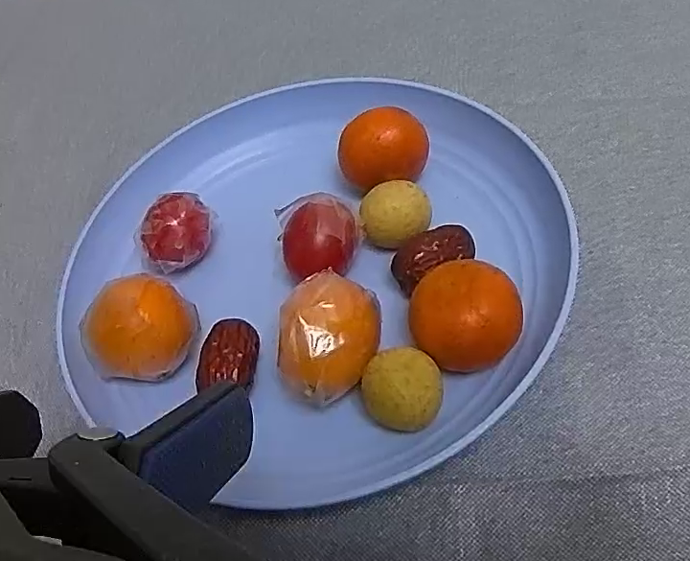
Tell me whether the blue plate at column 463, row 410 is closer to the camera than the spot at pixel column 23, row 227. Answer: Yes
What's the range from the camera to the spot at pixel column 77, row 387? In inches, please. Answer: 9.7 inches
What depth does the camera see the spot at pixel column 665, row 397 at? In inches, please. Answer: 8.8 inches
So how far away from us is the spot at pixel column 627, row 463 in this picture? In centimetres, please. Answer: 21.3 centimetres
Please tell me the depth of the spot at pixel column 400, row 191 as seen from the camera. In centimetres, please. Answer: 27.5 centimetres
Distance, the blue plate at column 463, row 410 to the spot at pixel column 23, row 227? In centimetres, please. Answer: 24.8 centimetres
